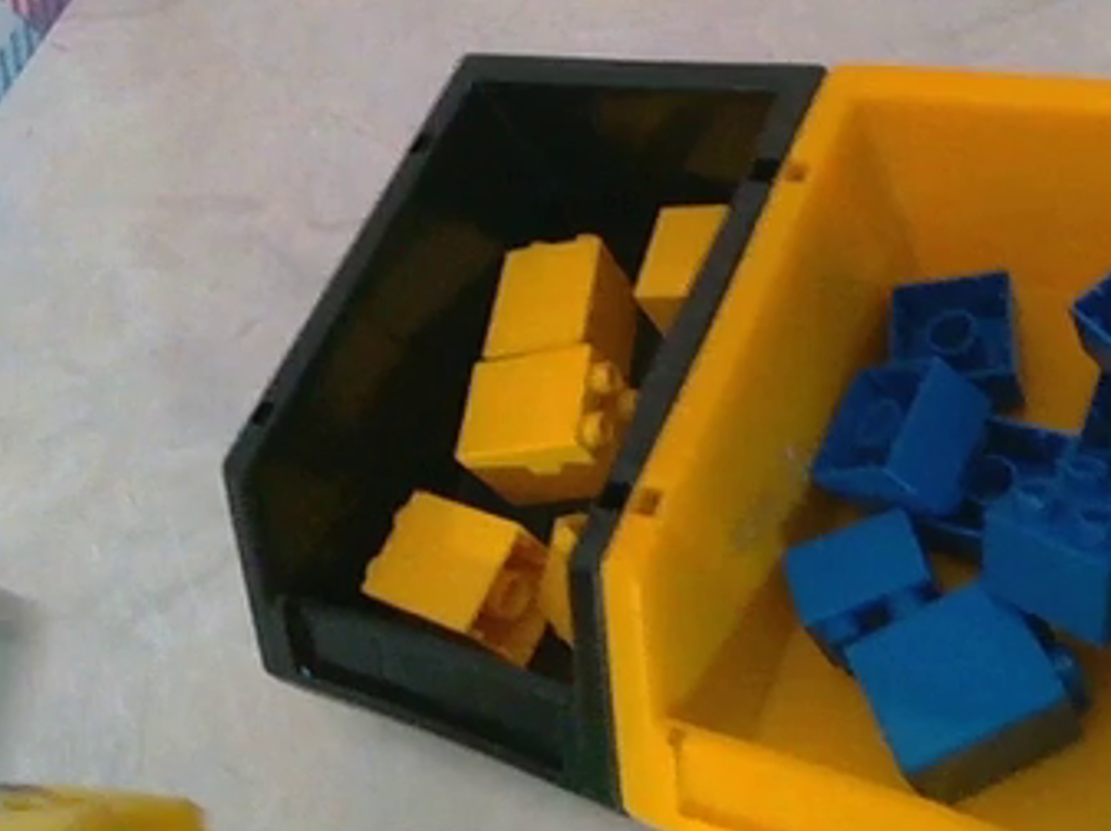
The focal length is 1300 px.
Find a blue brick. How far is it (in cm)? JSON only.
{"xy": [967, 690], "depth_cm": 27.2}
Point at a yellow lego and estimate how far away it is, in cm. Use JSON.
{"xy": [456, 565], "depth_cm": 34.3}
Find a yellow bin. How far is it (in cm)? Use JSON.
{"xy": [924, 176], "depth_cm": 32.2}
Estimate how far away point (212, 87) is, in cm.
57.9
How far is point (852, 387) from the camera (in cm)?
32.3
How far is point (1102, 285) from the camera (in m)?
0.293
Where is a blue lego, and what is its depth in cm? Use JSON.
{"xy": [901, 440], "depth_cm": 29.2}
